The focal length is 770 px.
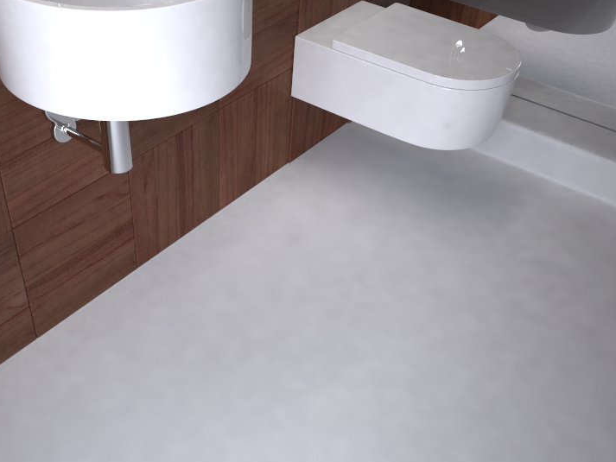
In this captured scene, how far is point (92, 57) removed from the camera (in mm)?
1046

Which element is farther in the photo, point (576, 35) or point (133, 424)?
point (576, 35)

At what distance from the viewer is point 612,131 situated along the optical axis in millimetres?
2342

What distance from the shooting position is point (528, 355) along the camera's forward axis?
5.82ft

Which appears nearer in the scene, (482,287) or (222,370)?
(222,370)

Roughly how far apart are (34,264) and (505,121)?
145cm

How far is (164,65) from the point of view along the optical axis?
3.54ft

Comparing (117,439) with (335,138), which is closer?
(117,439)

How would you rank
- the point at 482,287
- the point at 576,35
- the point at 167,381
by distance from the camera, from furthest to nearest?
the point at 576,35 > the point at 482,287 > the point at 167,381

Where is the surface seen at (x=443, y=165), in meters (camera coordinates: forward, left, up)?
(2.37, -0.41, 0.20)

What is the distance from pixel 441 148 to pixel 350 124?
23.0 inches

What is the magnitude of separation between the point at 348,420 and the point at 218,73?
0.80m

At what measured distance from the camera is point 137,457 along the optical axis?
1.47 metres

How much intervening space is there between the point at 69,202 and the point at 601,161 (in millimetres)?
1480

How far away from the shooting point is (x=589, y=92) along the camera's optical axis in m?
2.33

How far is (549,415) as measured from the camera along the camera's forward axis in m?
1.64

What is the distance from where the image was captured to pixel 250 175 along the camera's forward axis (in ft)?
7.12

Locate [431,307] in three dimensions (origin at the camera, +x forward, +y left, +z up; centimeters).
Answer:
(187, -30, -19)

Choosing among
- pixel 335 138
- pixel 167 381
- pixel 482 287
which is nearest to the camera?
pixel 167 381

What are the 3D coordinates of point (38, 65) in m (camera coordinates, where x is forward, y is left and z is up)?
(1.07, 0.38, 0.24)

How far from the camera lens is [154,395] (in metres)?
1.60

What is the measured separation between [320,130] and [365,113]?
0.37 m

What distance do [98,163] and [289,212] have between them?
651mm
